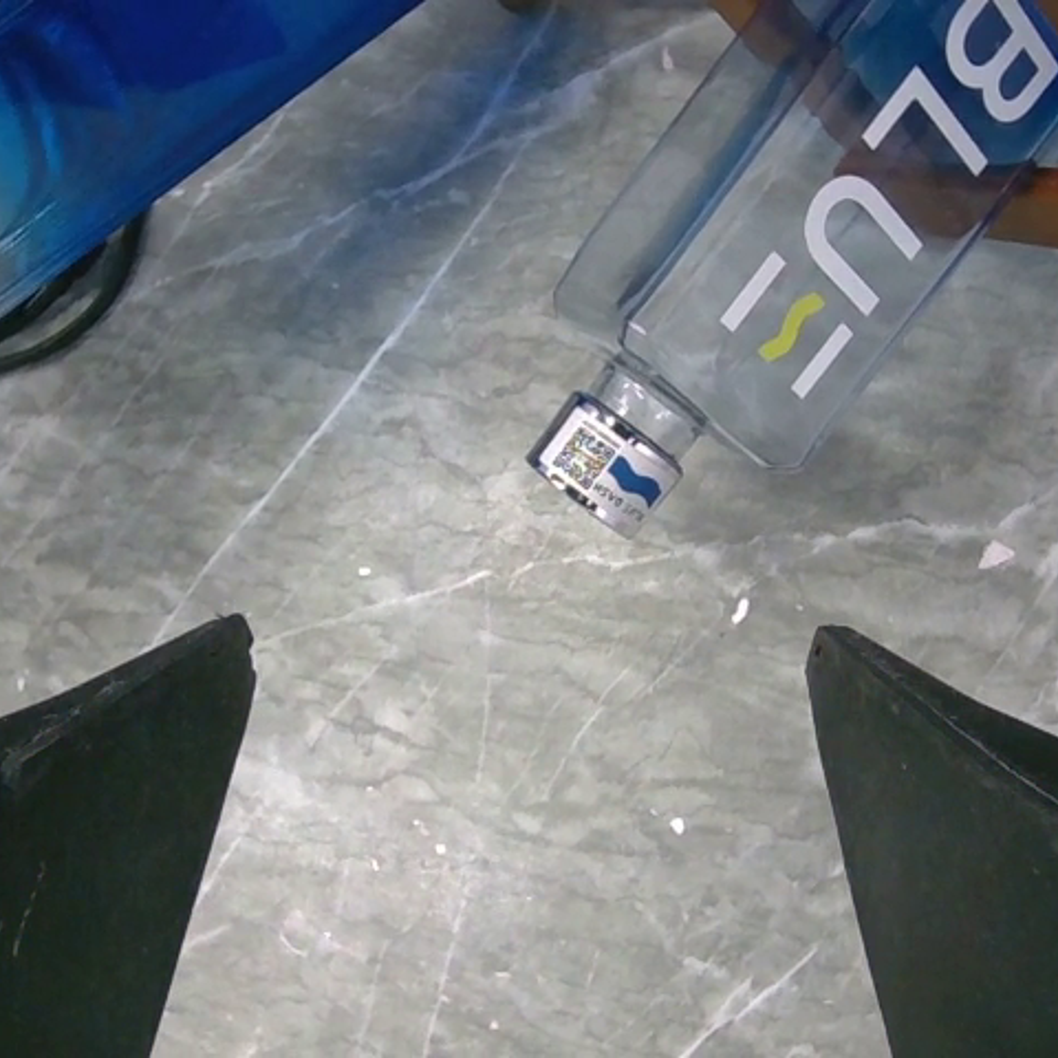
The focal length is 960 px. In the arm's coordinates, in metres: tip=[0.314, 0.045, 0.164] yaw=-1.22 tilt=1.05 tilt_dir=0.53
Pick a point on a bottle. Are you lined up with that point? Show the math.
Bottle: at (821, 186)
Spot straight below the gripper: (695, 656)
Error right in the image: about 0.046 m
Error up in the image: about 0.096 m
Image right, in the arm's axes = (cos(yaw), sin(yaw)) = (cos(-1.22), sin(-1.22)) = (0.344, -0.939)
Image up, in the arm's axes = (-sin(yaw), cos(yaw)) = (0.939, 0.344)
Move = error right * image right + error up * image up = 0.046 * (0.344, -0.939) + 0.096 * (0.939, 0.344) = (0.106, -0.010) m
Target = tip + move = (0.314, 0.045) + (0.106, -0.010) = (0.420, 0.035) m
Length of the move = sqrt(0.106^2 + (-0.010)^2) = 0.106 m
Lined up (within 0.02 m)? 0.106 >= 0.02, so no
